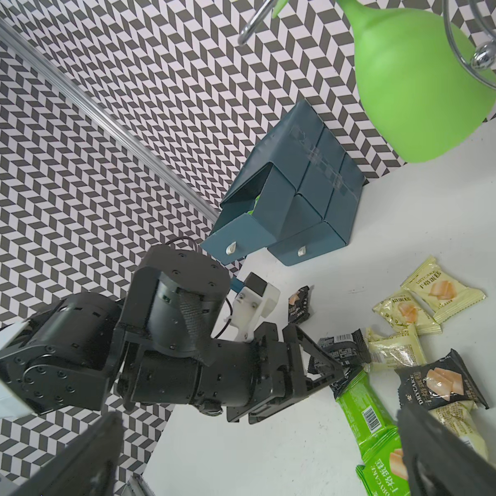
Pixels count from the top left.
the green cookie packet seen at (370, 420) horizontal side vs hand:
right
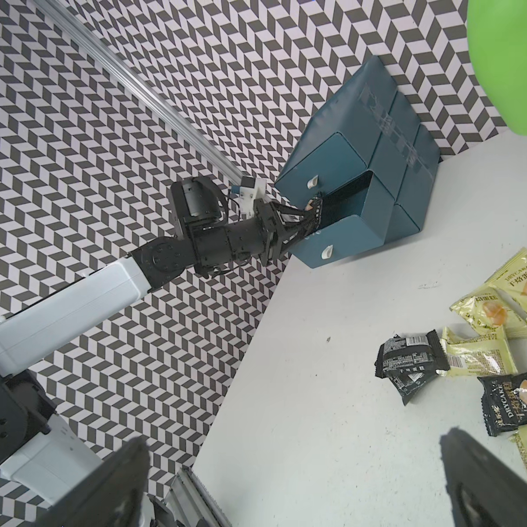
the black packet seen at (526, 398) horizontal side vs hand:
right
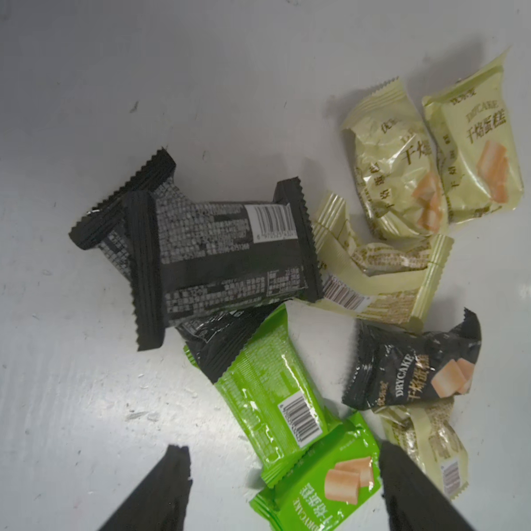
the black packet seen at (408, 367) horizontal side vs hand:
right
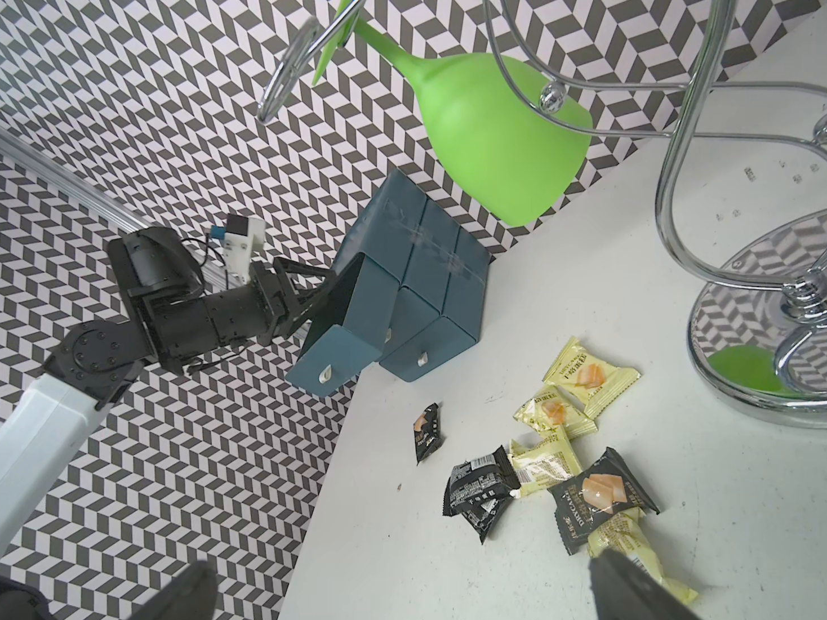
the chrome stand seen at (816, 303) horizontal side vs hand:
right
